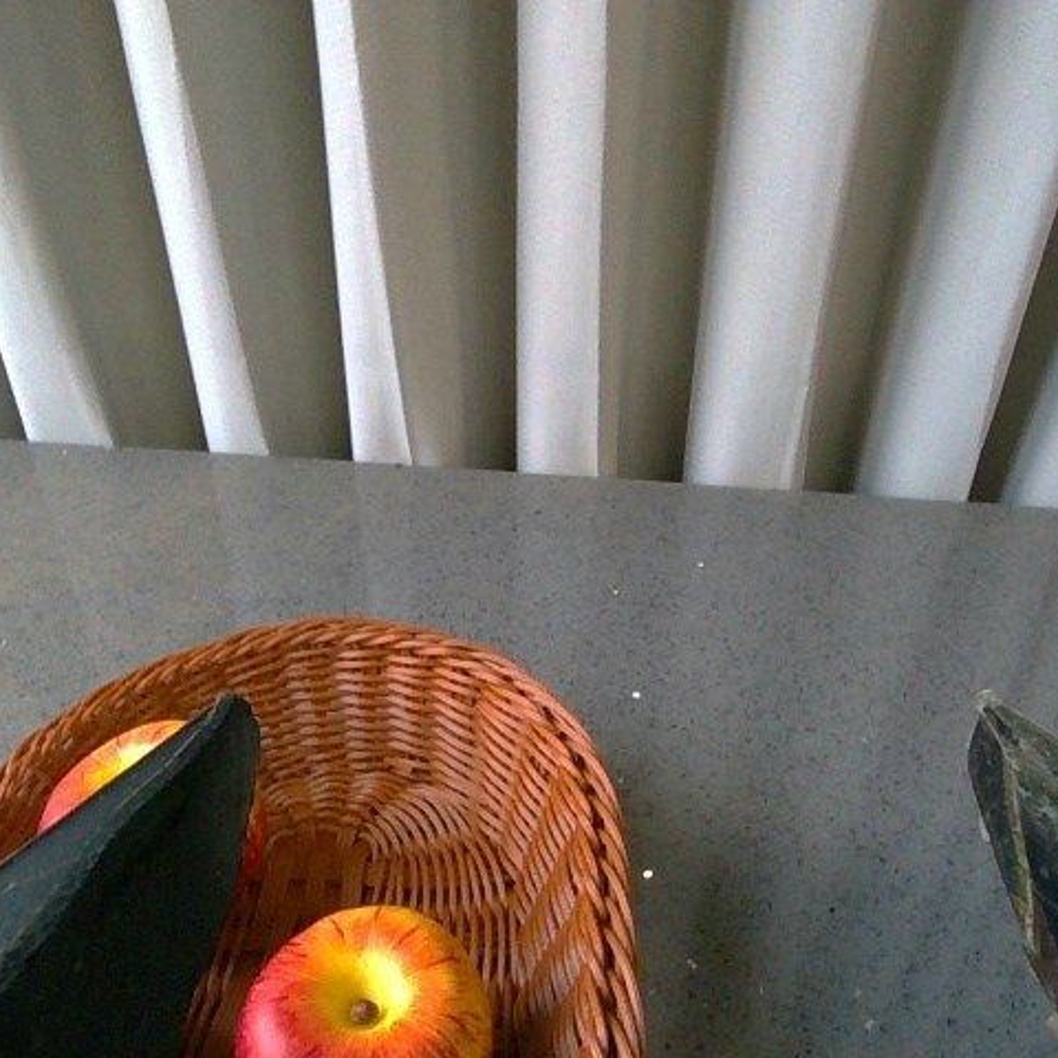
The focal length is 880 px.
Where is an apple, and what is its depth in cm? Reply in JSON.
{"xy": [373, 981], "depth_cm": 24.7}
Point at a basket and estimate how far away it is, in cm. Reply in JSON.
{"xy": [430, 783], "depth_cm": 39.2}
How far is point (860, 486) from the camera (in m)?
0.683
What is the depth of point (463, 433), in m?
0.686
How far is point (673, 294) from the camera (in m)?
0.627
